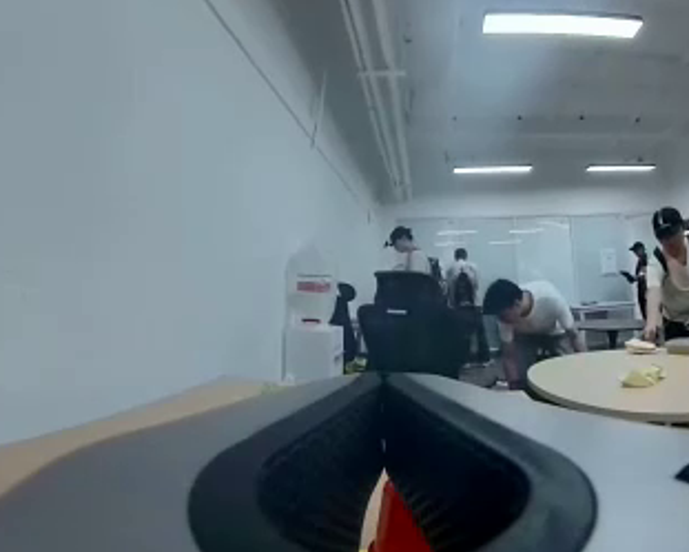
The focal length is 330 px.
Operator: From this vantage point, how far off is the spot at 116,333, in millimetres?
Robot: The camera is 854 millimetres from the spot at 116,333.
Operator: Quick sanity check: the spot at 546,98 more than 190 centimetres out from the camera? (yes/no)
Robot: yes
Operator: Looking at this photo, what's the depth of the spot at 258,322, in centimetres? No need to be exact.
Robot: Roughly 170 centimetres.
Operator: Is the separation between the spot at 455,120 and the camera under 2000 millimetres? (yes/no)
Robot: no
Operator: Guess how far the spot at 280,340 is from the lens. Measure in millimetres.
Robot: The spot at 280,340 sits about 1966 millimetres away.
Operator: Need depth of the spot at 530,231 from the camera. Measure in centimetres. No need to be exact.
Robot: Close to 515 centimetres.
